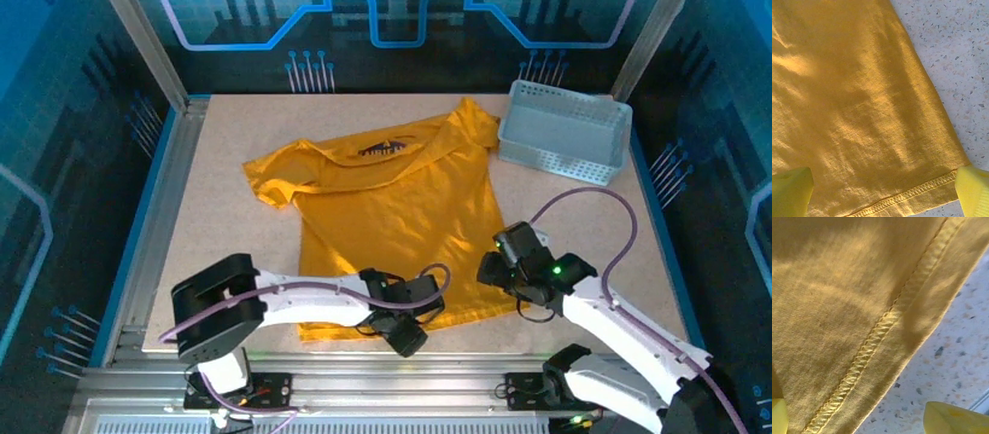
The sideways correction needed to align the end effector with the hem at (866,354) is 0.2 inches to the right.
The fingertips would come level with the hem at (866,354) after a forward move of 0.4 inches.
